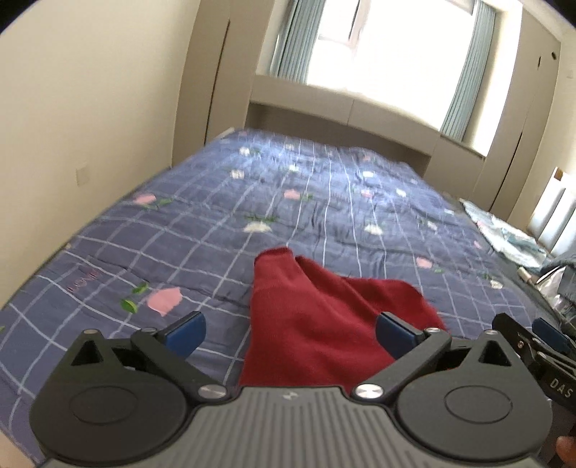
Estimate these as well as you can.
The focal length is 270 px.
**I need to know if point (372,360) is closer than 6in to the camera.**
no

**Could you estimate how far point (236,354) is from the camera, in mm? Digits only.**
267

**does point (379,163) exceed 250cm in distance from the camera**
no

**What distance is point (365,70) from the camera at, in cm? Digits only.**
191.5

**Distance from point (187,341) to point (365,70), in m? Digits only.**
2.532

